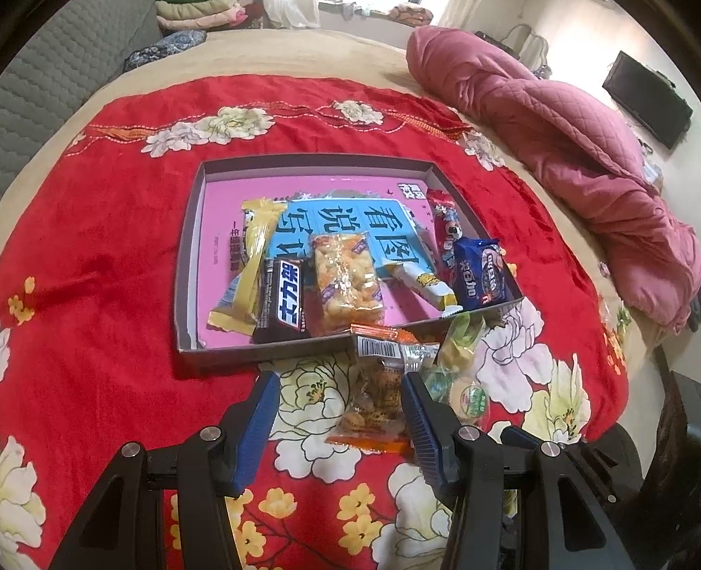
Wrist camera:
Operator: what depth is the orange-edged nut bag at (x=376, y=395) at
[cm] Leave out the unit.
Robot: 17.4
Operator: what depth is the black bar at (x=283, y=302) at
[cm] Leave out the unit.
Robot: 20.5
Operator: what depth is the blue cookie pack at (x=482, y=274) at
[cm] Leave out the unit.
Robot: 23.6
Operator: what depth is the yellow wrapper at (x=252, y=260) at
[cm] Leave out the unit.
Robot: 20.0
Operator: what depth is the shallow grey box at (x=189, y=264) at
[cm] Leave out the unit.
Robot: 21.1
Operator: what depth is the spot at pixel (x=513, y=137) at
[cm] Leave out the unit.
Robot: 62.6
